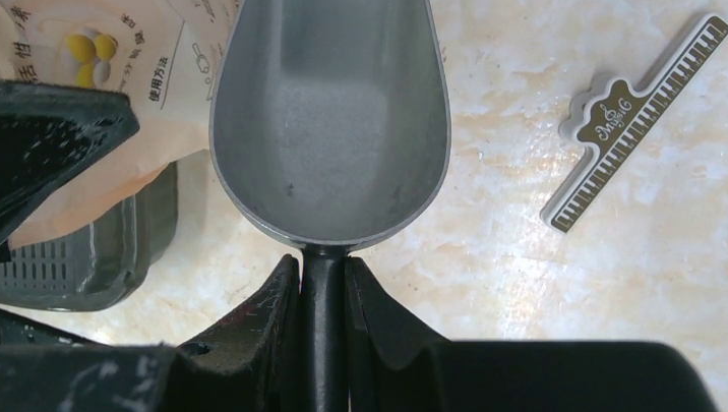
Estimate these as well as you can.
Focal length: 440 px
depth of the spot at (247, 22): 0.157m
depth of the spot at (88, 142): 0.105m
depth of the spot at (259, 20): 0.163m
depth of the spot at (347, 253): 0.140m
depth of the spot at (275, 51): 0.169m
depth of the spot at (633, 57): 0.275m
